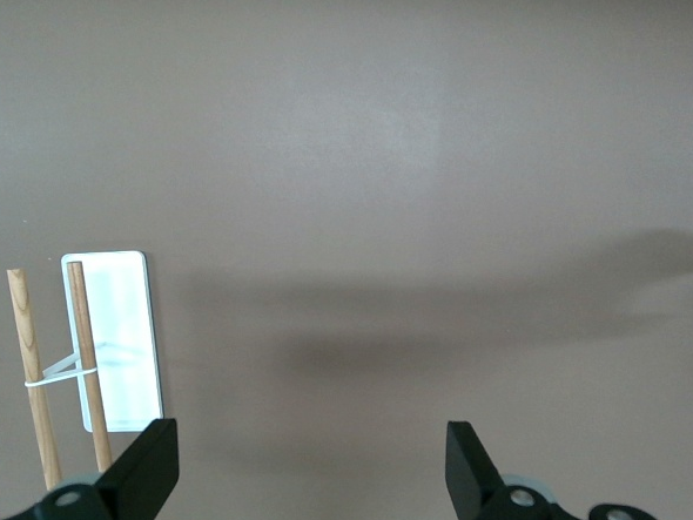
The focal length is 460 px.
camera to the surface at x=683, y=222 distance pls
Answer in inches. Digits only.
21
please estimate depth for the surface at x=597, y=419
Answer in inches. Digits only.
22
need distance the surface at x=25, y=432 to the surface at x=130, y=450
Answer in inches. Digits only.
25
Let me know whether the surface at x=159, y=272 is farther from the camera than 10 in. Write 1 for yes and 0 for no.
1
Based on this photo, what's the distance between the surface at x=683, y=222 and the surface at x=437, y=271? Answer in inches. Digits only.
11
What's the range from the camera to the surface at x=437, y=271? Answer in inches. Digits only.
22
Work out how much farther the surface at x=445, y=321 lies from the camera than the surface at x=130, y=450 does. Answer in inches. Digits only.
17
